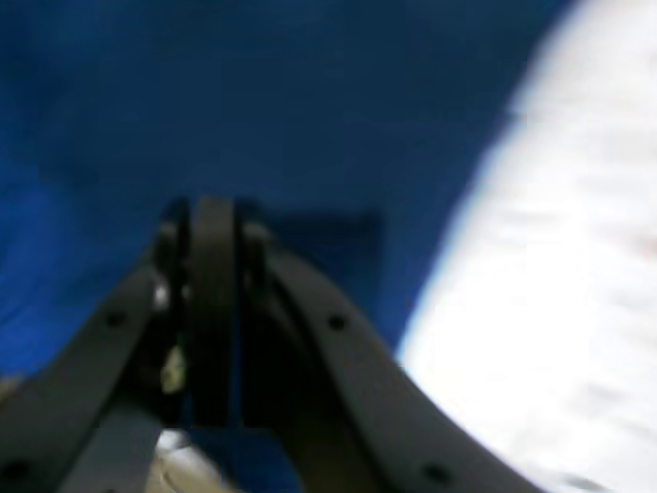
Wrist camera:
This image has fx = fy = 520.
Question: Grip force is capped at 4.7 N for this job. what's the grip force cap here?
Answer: 4.7 N

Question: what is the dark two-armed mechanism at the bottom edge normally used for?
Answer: It's used to grasp and hold objects.

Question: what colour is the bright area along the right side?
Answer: white

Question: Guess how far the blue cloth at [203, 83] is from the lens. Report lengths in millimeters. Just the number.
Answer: 193

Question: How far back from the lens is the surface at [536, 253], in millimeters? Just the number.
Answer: 195

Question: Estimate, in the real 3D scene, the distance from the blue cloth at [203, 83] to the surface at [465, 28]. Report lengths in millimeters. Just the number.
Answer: 89

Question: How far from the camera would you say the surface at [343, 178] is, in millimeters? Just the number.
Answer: 193

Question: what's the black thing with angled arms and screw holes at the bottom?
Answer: a gripper

